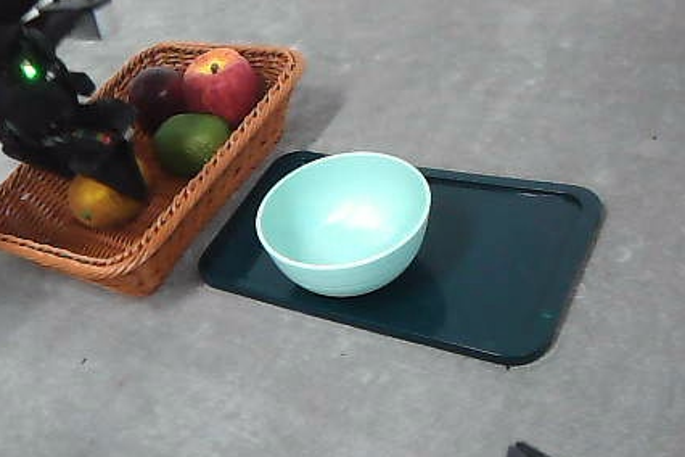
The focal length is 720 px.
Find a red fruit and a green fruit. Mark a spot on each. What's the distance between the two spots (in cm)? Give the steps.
Red fruit: at (222, 86), depth ≈ 62.6 cm
Green fruit: at (187, 139), depth ≈ 61.2 cm
Difference in the image plane ≈ 5.7 cm
Depth difference = 62.6 − 61.2 = 1.4 cm
Total distance = √(difference in the image plane² + depth difference²) = √(5.7² + 1.4²) = 5.9 cm
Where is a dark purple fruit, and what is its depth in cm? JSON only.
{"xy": [155, 90], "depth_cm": 66.5}
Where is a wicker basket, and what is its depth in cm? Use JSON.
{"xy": [23, 219], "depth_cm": 63.9}
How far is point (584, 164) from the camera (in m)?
0.545
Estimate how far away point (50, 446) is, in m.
0.500
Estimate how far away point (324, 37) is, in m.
0.776
